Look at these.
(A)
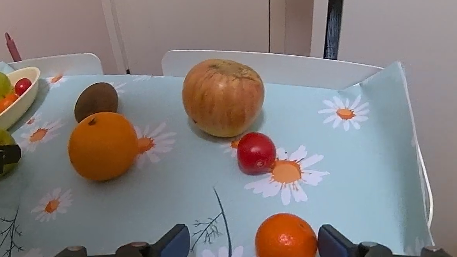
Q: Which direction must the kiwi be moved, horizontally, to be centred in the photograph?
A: Right.
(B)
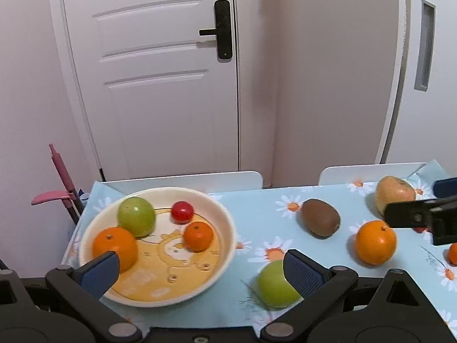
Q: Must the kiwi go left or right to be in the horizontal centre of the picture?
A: Left.
